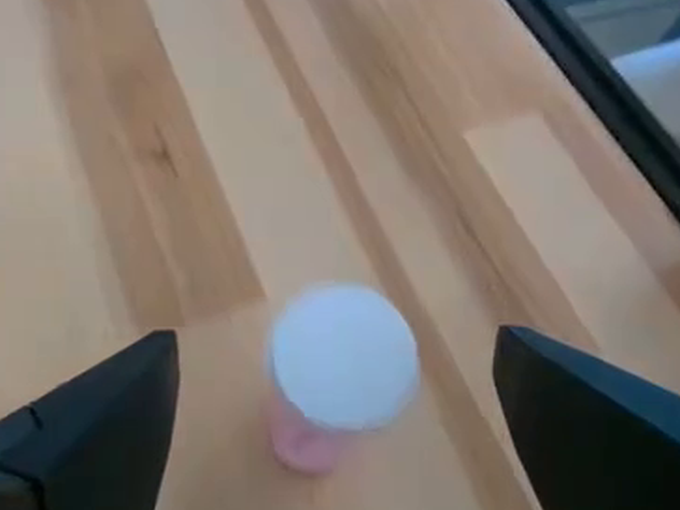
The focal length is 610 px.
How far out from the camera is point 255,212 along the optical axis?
19.3 centimetres

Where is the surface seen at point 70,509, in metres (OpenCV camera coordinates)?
(-0.029, 0.027, 0.062)

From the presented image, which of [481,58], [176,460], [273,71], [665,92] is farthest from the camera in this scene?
[665,92]

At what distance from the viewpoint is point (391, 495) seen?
160mm

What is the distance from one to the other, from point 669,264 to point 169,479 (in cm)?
17.2

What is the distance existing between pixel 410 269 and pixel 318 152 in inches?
2.04

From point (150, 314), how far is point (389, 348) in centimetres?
8.7

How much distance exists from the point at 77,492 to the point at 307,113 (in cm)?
17.1

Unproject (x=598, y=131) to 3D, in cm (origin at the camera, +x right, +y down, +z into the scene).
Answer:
(9.5, -4.6, 23.4)

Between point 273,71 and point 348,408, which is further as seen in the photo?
point 273,71

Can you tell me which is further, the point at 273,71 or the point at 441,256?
the point at 273,71

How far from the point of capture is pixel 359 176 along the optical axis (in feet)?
0.677

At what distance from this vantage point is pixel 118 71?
210 millimetres

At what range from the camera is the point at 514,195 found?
0.700ft

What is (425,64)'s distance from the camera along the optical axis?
9.28 inches

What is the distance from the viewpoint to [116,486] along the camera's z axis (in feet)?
0.246

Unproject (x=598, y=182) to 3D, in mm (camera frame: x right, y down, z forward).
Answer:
(90, -26, 222)

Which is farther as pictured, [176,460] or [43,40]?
[43,40]

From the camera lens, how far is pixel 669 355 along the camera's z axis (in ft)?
0.640

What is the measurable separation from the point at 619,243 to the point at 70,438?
0.634 ft

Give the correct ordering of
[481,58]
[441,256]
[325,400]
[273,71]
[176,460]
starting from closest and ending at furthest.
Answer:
[325,400] < [176,460] < [441,256] < [273,71] < [481,58]

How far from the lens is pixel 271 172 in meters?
0.201

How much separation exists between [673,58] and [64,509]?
58.5 centimetres
